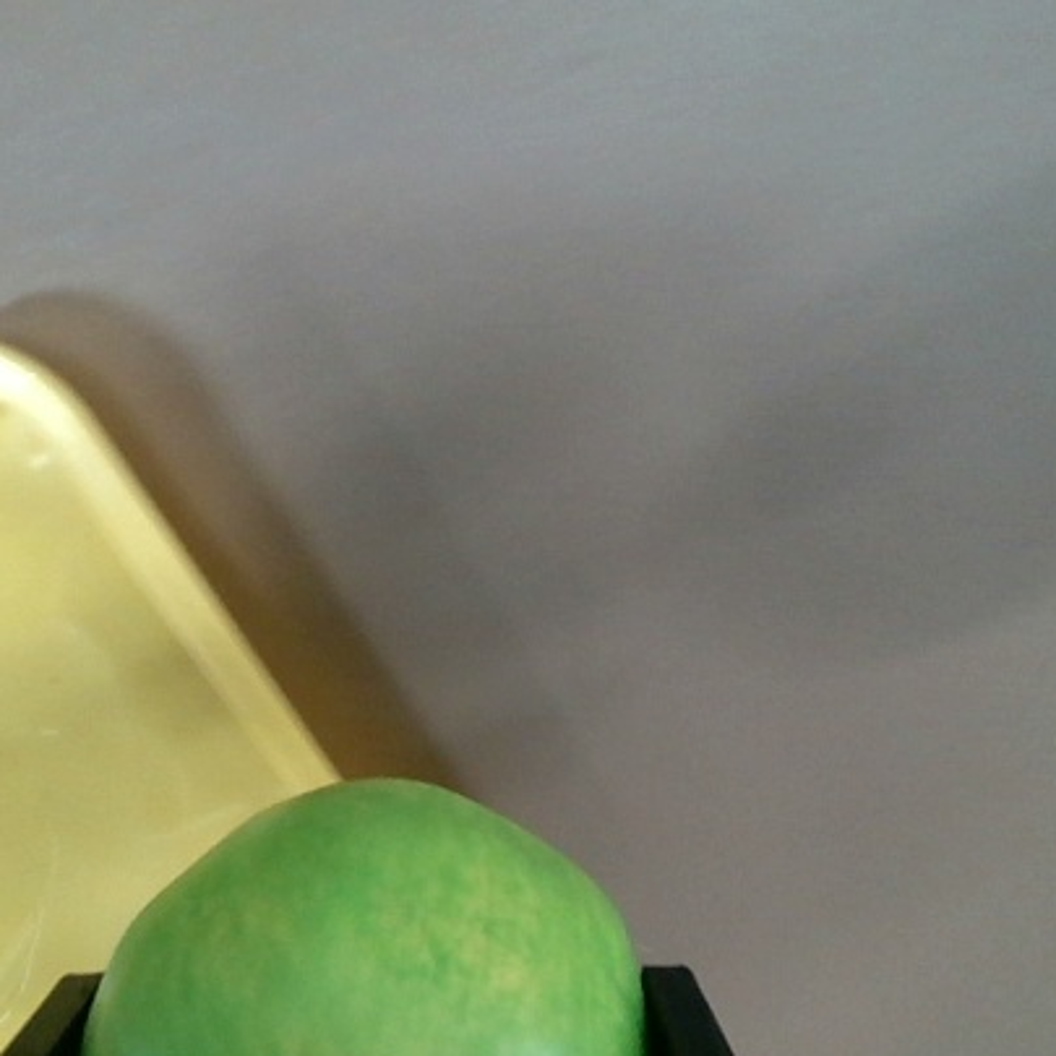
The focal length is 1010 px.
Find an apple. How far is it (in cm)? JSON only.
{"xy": [366, 1036], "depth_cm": 11.1}
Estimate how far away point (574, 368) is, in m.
0.248
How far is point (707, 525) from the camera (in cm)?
26.2
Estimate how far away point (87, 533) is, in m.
0.284
